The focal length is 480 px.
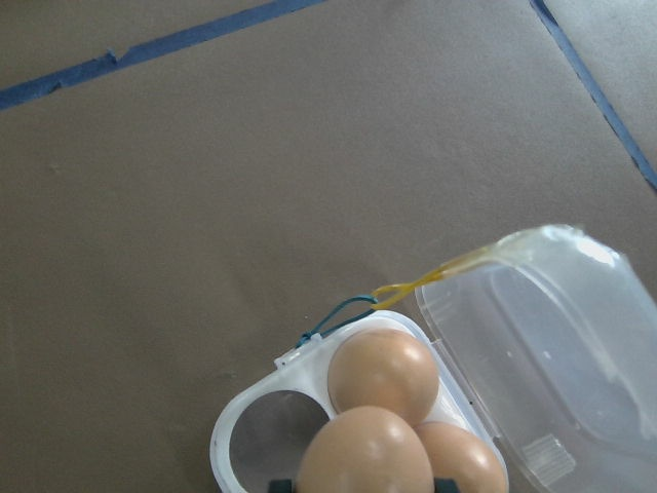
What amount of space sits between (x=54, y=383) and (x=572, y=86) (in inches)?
13.46

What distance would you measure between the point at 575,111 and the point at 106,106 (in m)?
0.282

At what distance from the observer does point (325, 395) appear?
19.8 cm

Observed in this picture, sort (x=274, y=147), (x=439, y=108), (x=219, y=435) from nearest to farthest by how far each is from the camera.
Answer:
(x=219, y=435) < (x=274, y=147) < (x=439, y=108)

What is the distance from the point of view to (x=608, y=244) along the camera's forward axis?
29.0cm

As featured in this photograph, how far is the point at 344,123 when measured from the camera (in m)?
0.268

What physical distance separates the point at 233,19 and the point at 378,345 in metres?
0.199

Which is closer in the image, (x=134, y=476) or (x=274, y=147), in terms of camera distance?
(x=134, y=476)

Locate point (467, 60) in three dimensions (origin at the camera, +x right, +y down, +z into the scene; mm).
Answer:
(87, -119, 299)

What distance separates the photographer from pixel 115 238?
224 millimetres

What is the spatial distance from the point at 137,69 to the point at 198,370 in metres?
0.156

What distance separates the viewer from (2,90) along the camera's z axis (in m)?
0.228

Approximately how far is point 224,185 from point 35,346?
0.365 ft

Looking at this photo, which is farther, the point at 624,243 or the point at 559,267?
the point at 624,243

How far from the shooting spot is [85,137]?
233mm

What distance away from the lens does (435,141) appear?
0.916 ft

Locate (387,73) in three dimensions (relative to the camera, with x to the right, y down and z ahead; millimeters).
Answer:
(35, -104, 283)

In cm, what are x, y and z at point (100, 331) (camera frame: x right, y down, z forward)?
(-10.2, 3.7, 21.3)

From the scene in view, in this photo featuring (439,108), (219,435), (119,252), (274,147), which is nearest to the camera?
(219,435)

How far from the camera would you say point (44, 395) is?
202 mm

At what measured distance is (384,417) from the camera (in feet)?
0.516

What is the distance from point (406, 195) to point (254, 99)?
98 mm

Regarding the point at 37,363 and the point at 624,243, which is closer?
the point at 37,363
